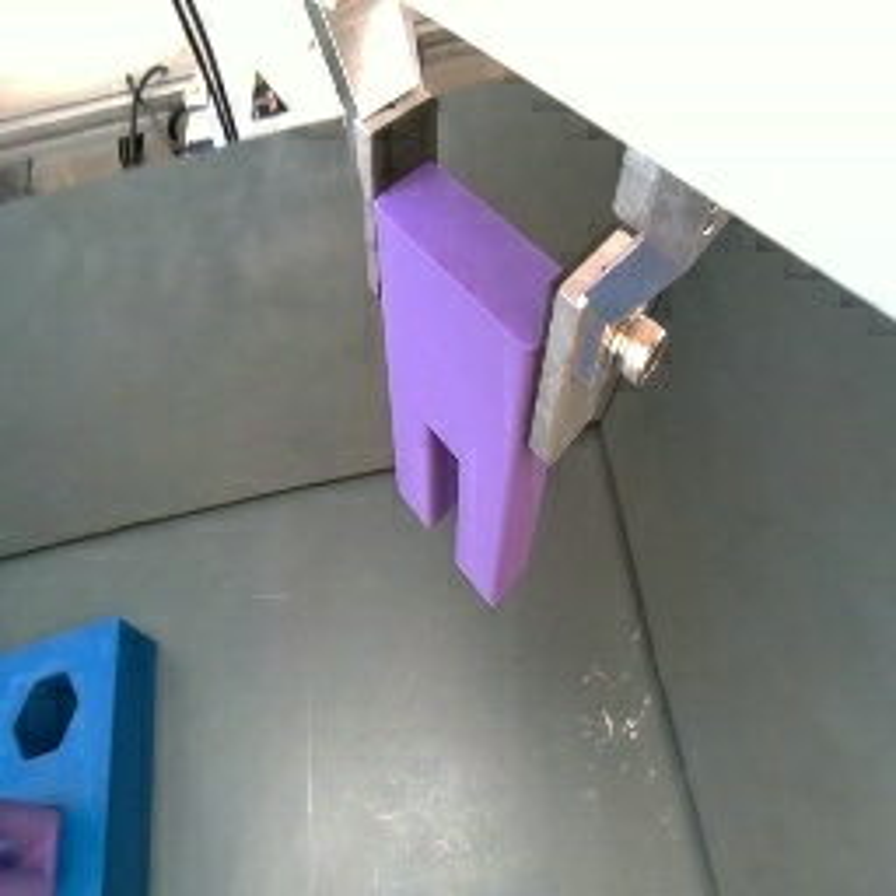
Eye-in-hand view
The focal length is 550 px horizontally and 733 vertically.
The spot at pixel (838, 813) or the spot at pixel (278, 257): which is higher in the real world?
the spot at pixel (278, 257)
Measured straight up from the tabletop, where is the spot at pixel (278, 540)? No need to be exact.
0.00 metres
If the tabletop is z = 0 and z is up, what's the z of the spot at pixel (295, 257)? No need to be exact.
0.12 metres
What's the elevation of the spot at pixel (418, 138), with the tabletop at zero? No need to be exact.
0.31 metres
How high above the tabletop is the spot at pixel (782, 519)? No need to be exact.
0.08 metres
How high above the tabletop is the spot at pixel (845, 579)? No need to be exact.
0.10 metres
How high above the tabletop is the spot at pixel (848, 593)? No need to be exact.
0.09 metres
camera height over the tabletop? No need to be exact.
0.40 metres
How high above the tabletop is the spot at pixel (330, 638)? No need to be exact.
0.00 metres
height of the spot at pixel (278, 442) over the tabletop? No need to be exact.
0.03 metres
